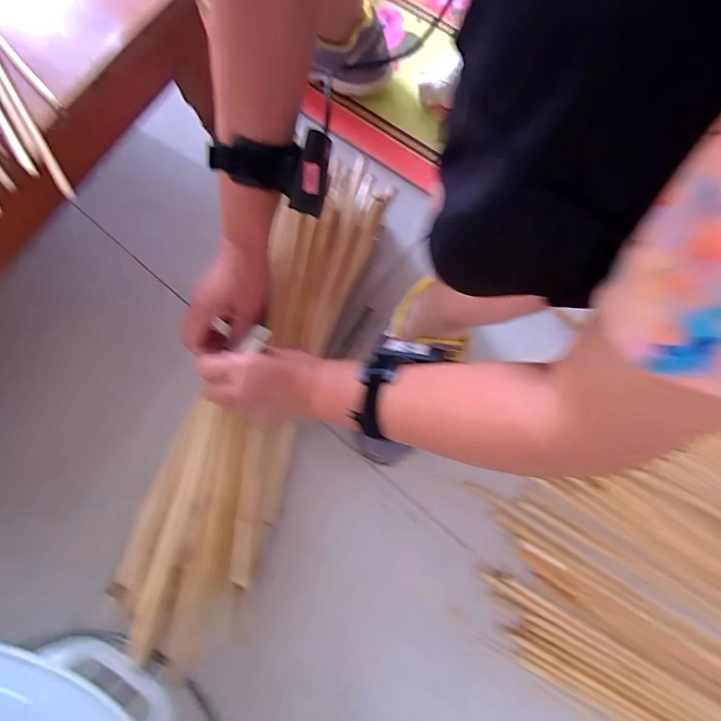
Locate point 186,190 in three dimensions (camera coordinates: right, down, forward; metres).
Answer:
(-0.301, -0.295, 0.702)

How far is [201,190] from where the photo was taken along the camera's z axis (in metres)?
0.723

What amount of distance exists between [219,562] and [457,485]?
28.5 cm

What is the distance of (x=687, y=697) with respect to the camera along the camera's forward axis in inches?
17.74

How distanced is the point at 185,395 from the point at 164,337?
0.138 m

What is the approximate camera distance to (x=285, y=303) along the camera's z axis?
458 mm

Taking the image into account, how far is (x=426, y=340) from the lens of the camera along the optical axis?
17.37 inches

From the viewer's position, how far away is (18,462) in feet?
1.952

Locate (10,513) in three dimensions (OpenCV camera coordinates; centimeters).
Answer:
(-51.8, 22.6, 59.8)

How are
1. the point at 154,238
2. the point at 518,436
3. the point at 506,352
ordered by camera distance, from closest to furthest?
the point at 518,436
the point at 506,352
the point at 154,238

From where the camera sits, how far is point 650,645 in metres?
0.469

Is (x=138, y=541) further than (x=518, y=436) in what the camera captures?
Yes

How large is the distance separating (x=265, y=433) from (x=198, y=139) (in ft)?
1.832

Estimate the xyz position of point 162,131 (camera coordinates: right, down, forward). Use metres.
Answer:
(-0.319, -0.367, 0.650)

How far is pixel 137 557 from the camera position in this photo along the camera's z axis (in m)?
0.378

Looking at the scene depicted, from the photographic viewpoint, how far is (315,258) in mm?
479

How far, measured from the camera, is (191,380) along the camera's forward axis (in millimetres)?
838

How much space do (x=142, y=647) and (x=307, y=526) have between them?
228mm

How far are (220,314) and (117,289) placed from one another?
0.364 m

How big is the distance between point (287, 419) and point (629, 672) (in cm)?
49.1

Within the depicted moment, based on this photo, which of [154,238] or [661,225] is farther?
[154,238]

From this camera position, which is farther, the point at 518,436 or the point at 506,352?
the point at 506,352

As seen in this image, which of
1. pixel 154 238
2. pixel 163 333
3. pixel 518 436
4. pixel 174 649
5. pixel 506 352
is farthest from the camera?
pixel 163 333
